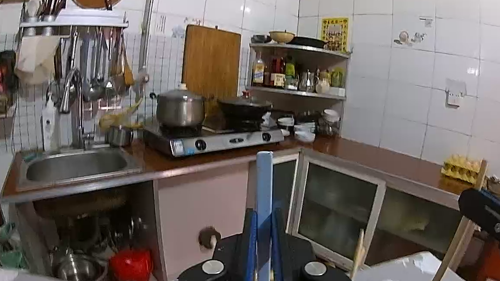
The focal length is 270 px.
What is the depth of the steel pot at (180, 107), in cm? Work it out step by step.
Real size ~ 18.5 cm
Opposite edges: (174, 89), (186, 127)
Size in pixels = sqrt((186 - 174)**2 + (127 - 89)**2) = 40 px
Depth = focal length * real size / size in pixels = 270 * 18.5 / 40 = 124.9 cm
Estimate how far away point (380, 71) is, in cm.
172.3
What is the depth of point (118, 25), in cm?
109.9
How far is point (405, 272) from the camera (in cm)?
49.2
